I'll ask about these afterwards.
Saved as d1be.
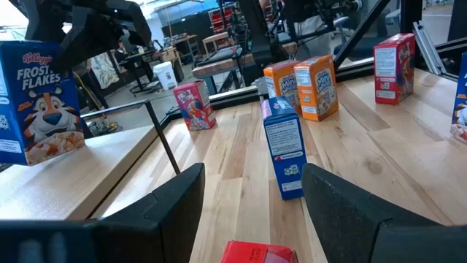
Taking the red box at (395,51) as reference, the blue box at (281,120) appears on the left side in the photo.
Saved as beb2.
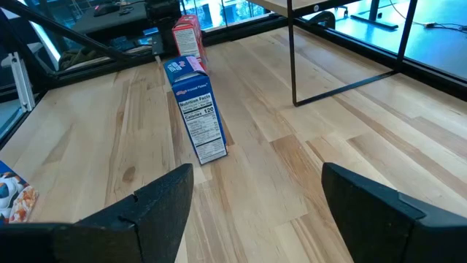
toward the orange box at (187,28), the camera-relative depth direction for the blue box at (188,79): farther
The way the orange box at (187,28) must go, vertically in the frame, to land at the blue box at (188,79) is down.
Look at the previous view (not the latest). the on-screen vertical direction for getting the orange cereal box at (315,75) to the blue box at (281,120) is down
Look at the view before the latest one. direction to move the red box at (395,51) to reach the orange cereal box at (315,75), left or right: left
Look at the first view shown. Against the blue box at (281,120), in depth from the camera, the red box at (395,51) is farther.
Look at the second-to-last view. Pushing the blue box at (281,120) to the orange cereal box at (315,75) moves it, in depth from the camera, farther
